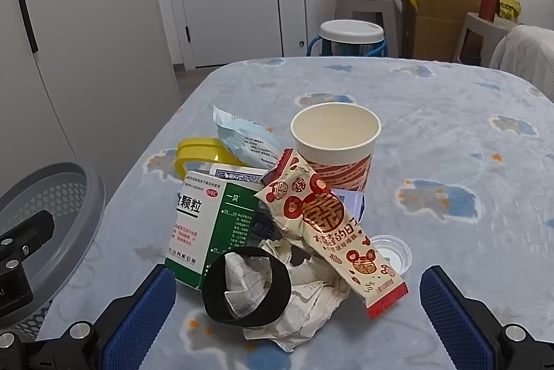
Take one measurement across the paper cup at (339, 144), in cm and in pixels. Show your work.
True size: about 6.6 cm
Endpoints: (290, 130), (372, 154)
Size in the image = sqrt((372 - 290)^2 + (154 - 130)^2) = 85 px
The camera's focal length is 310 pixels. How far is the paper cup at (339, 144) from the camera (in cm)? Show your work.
Distance = focal length * true size / size in the image = 310 * 6.6 / 85 = 24.1 cm
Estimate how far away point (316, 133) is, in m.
0.256
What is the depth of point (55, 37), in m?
0.438
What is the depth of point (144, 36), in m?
0.762
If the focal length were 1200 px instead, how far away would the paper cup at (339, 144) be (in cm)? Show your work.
Distance = focal length * true size / size in the image = 1200 * 6.6 / 85 = 93.2 cm
